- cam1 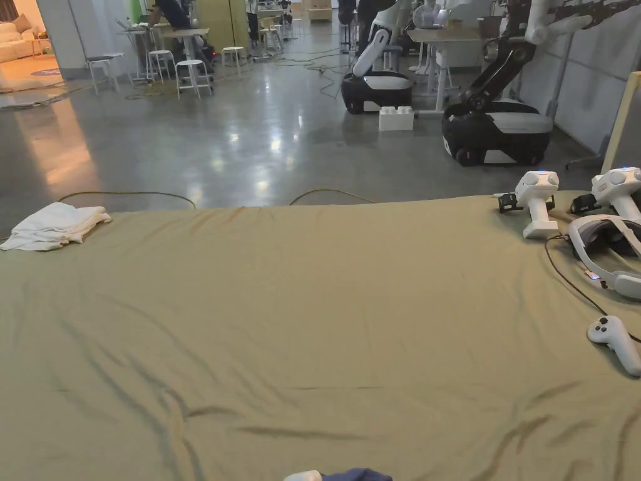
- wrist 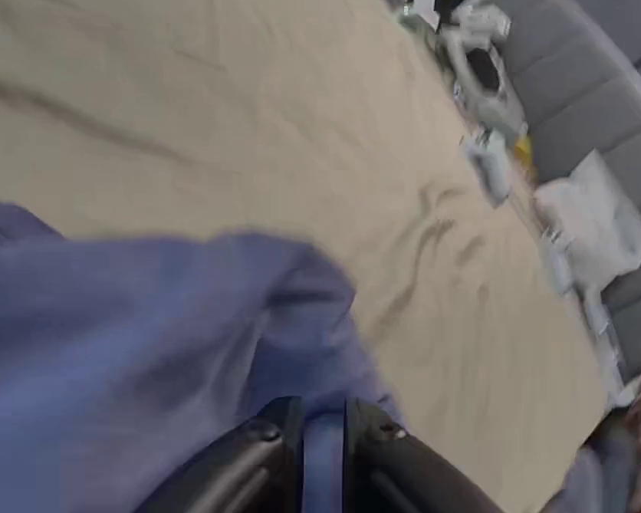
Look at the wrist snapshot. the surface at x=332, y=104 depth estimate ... 38.4 cm
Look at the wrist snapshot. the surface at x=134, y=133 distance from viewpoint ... 20.8 cm
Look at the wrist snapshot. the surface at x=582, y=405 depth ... 47.7 cm
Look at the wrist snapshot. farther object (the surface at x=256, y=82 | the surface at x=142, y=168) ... the surface at x=256, y=82
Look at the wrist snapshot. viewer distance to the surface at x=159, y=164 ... 21.2 cm
